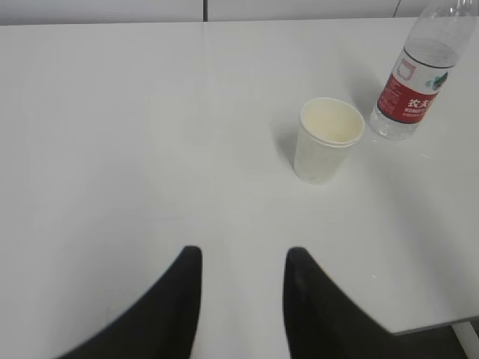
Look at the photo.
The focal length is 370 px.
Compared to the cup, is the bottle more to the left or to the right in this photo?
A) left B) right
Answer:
B) right
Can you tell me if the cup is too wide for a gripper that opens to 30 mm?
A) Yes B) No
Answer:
A) Yes
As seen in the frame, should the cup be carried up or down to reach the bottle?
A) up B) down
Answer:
A) up
